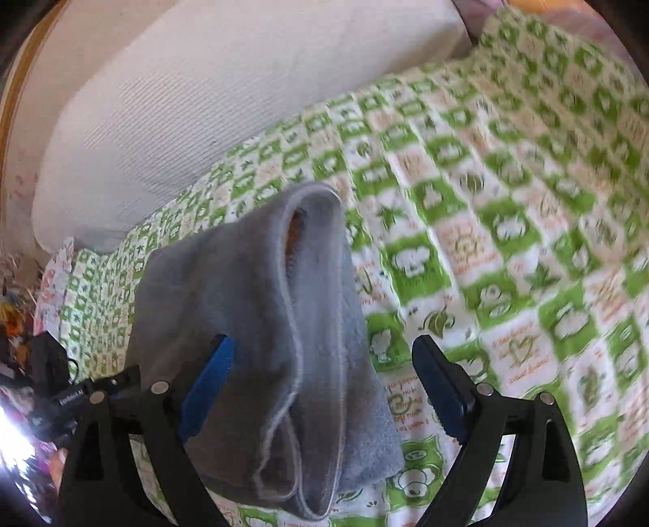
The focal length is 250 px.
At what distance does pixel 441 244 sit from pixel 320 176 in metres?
0.146

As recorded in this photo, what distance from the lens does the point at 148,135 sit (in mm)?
346

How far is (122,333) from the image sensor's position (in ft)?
1.132

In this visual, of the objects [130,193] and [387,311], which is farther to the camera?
[130,193]

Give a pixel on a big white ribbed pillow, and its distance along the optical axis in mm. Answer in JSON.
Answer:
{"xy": [203, 101], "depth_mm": 329}

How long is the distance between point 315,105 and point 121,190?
0.478 m

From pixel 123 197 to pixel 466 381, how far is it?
683mm

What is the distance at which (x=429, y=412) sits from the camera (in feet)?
0.393

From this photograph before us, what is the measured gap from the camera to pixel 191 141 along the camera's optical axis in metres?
0.385

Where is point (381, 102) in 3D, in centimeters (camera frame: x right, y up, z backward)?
(7.5, 21.5, -26.6)

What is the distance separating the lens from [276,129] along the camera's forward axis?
349 millimetres

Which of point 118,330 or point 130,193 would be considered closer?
point 118,330

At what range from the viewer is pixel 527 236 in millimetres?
134

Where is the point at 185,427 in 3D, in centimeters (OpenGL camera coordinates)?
(-4.6, -5.3, -6.0)

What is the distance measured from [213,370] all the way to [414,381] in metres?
0.113

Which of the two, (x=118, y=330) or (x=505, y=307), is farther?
(x=118, y=330)

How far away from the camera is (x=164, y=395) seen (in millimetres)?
64

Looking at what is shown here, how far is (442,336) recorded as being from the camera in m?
0.139

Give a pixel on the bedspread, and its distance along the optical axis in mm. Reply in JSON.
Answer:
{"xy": [507, 243], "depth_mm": 141}

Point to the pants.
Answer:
(243,304)
